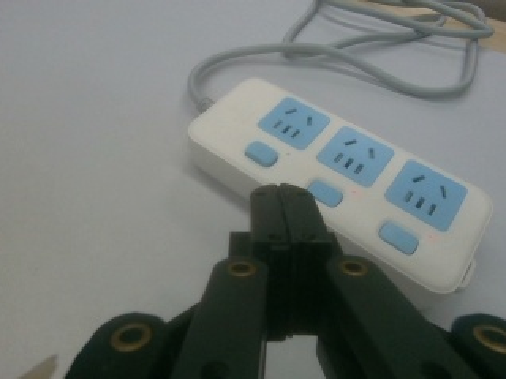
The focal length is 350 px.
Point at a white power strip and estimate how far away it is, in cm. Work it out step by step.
Position in the image: (410, 213)
Edge pixels: (204, 112), (474, 250)
Size in pixels = sqrt((474 - 204)**2 + (250 - 112)**2) = 303 px
Physical size ~ 16.4 cm
Distance from the camera = focal length * physical size / size in pixels = 350 * 16.4 / 303 = 18.9 cm
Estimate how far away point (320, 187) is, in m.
0.182
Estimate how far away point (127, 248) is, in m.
0.195
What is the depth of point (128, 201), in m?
0.213
